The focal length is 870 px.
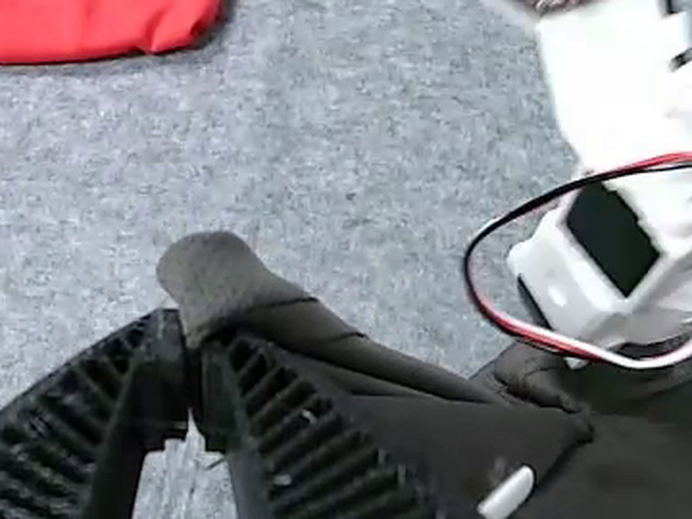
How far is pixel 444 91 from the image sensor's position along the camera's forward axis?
445mm

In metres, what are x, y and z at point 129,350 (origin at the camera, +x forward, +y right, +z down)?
(0.120, -0.030, 0.013)

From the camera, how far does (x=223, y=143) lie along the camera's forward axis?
442mm

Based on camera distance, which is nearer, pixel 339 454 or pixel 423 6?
pixel 339 454

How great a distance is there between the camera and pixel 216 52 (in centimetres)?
46.9

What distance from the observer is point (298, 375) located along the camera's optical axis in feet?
0.38

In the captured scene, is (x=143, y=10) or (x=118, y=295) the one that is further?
(x=143, y=10)

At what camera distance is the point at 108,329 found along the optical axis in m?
0.40

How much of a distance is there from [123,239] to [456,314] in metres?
0.16

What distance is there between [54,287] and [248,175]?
0.361 feet

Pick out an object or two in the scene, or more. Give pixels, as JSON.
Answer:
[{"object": "dark olive cotton shirt", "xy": [633, 506]}]

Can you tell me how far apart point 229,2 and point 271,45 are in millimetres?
42

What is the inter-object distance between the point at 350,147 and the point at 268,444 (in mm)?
342

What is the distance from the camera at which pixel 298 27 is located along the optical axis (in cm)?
47.1

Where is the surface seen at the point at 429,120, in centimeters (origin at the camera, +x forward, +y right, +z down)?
(43.8, 4.1, -6.9)

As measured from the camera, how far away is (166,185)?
1.422 feet

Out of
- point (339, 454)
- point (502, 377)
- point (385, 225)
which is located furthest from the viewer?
point (385, 225)

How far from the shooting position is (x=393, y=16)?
0.47 meters
